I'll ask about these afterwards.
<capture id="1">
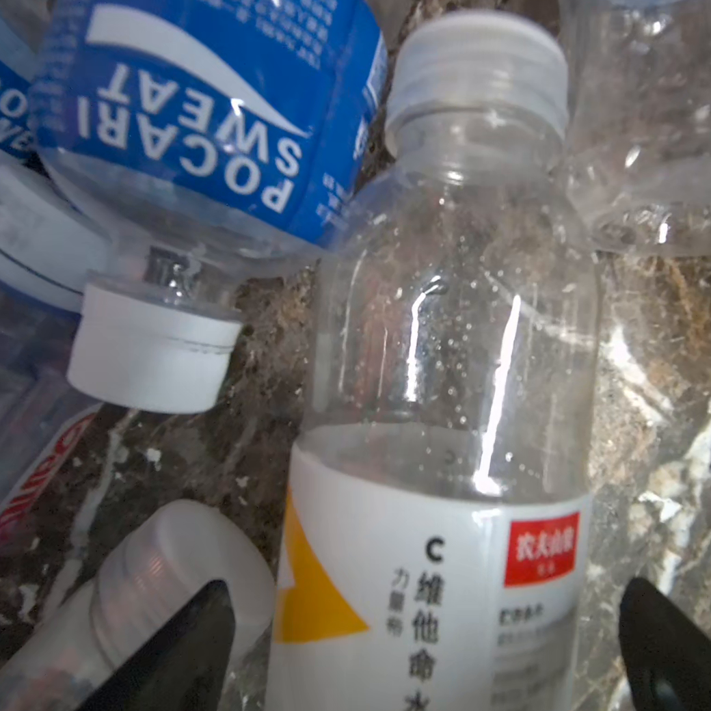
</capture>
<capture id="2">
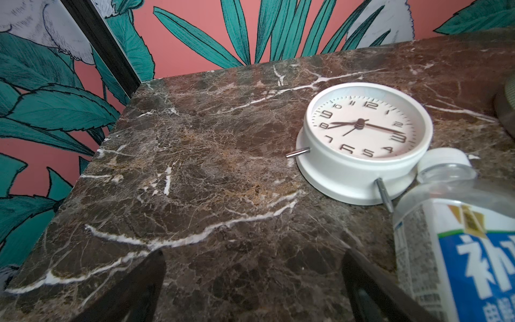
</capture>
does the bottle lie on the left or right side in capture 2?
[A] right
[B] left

[A]

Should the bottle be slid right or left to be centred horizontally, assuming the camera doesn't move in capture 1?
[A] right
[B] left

[A]

